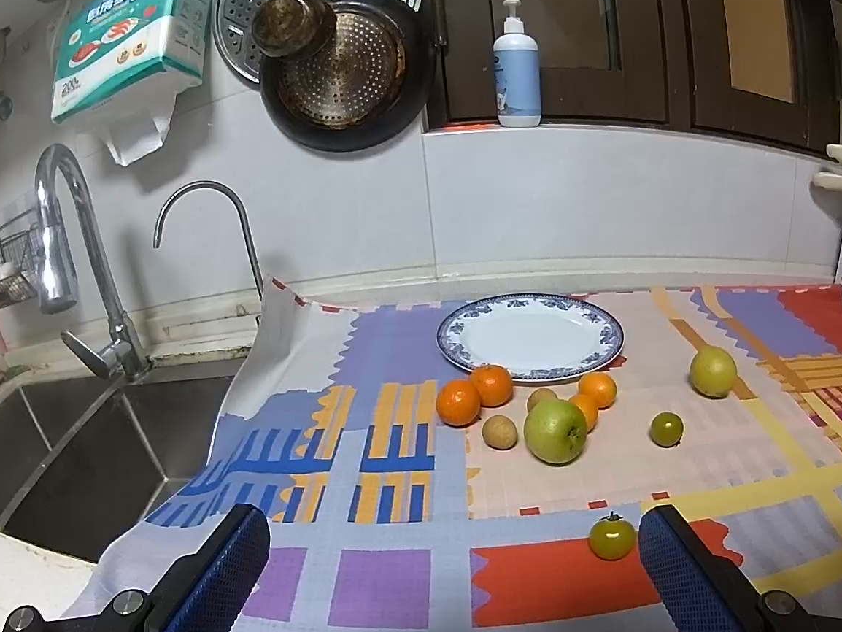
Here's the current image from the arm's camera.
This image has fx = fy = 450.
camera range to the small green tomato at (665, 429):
13.3 in
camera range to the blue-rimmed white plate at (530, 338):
20.7 in
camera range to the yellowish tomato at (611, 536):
10.0 in
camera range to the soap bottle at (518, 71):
18.6 in
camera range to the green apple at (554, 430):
12.7 in
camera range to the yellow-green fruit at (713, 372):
14.9 in
